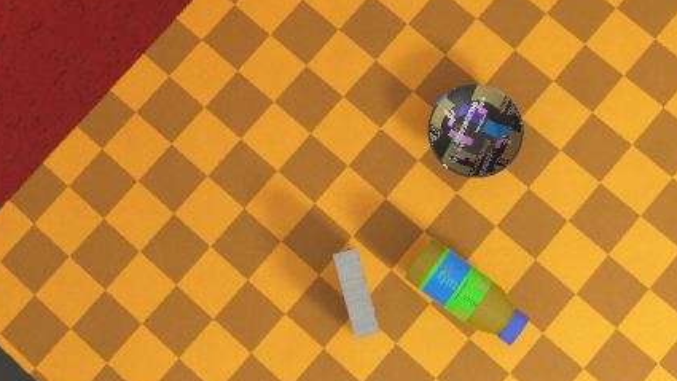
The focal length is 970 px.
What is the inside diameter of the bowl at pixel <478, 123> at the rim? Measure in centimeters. 8.1
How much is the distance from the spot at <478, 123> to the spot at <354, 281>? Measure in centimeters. 18.7
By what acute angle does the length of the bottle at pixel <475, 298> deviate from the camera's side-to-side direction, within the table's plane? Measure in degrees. 36
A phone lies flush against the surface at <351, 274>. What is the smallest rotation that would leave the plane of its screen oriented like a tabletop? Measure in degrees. 1
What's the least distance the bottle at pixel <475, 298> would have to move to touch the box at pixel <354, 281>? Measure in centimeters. 3.3
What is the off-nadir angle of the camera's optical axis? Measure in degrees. 8
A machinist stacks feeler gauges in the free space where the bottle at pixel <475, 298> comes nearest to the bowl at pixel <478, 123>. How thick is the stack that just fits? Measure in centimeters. 6.0
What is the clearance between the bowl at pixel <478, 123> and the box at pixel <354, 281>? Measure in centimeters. 10.6
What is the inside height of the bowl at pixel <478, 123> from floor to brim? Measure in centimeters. 2.3
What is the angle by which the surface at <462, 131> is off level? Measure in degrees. 0
